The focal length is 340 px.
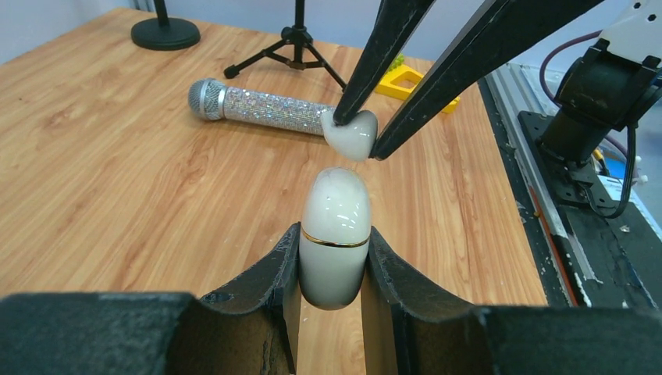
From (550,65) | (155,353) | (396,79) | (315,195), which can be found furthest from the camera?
(550,65)

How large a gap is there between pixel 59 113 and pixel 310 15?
460 mm

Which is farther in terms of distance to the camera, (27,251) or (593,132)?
(593,132)

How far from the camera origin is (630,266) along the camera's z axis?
1.109 ft

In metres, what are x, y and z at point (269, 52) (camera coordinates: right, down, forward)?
(-0.103, -0.211, 0.515)

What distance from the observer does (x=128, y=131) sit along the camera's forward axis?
40.0cm

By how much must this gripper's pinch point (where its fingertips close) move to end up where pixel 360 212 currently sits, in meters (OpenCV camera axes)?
(0.009, -0.011, -0.045)

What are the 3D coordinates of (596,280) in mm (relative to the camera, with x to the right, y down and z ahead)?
(252, 88, 325)

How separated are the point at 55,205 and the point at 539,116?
0.63 meters

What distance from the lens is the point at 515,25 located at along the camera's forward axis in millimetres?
80

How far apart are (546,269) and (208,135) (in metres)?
0.41

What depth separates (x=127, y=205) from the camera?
324 mm

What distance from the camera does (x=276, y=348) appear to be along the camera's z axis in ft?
0.23

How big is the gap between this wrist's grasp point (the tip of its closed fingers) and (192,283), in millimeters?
183

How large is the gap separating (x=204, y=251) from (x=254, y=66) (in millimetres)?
362

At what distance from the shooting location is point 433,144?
453 mm

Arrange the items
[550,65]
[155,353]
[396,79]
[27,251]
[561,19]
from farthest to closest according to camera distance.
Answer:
[550,65] → [396,79] → [27,251] → [561,19] → [155,353]

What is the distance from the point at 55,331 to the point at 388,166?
15.37 inches

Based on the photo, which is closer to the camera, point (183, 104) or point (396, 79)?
point (183, 104)

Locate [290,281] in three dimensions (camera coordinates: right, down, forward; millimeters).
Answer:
(-13, 24, 90)

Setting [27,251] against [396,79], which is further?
[396,79]

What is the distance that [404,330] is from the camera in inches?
2.36

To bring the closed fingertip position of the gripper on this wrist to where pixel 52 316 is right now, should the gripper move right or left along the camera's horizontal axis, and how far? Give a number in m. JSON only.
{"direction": "left", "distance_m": 0.027}

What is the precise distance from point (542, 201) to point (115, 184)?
47.9 cm

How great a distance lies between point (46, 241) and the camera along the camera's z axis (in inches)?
11.29

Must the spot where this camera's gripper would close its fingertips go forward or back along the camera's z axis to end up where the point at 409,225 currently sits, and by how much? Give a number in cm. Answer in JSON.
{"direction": "forward", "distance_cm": 19.8}

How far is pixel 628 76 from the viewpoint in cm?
34.3
